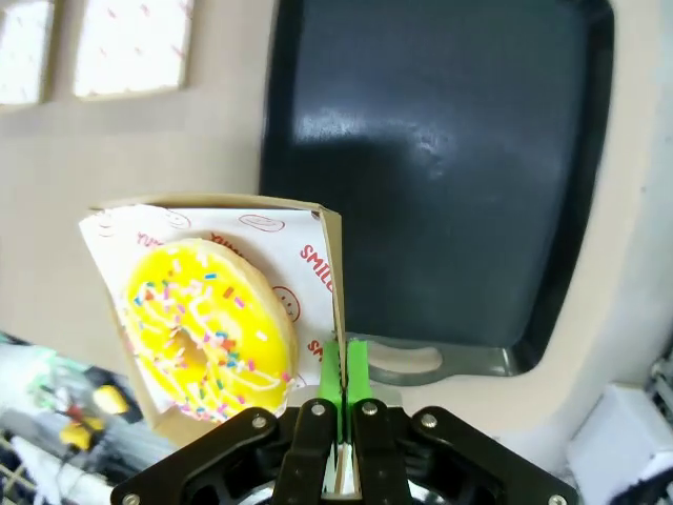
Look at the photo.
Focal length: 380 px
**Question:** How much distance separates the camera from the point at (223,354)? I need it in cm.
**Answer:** ~14.8 cm

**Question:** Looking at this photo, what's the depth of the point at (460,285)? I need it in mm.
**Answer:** ~343 mm

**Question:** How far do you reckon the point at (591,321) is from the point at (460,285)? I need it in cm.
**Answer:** ~17.0 cm

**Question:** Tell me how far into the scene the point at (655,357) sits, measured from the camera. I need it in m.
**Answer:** ~1.312 m

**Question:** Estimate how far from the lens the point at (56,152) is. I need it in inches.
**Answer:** ~13.0 in

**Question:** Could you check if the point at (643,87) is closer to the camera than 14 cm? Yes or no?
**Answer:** no

